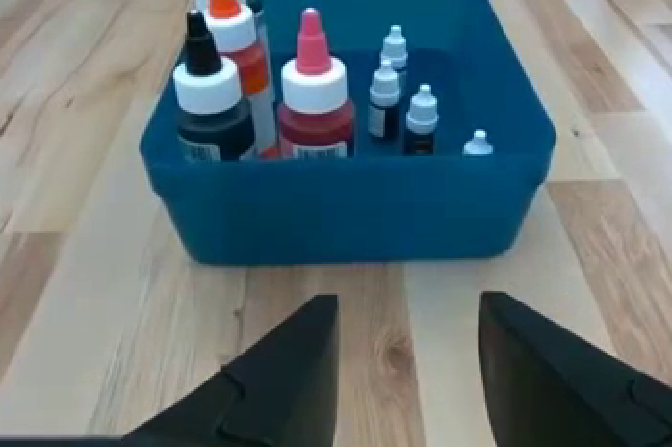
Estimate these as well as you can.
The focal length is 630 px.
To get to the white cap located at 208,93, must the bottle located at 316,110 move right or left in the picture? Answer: left
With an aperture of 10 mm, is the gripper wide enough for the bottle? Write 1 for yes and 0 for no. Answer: 0
